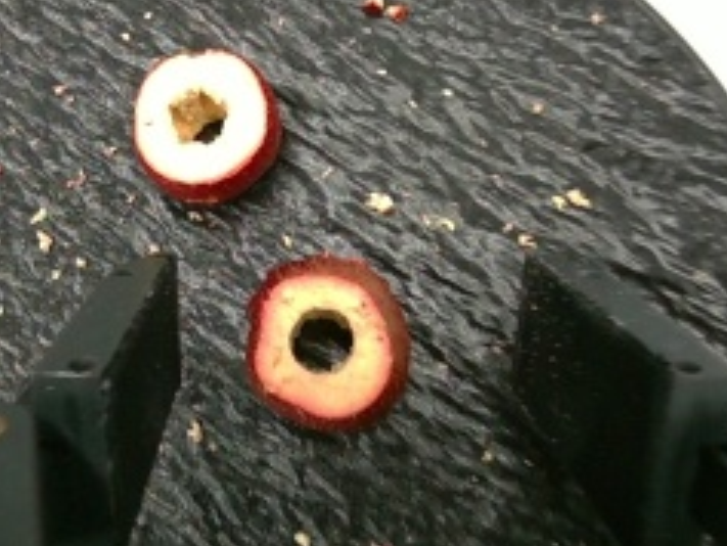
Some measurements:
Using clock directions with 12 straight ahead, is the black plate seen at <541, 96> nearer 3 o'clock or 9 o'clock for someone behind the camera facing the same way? 3 o'clock
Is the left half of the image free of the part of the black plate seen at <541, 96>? yes
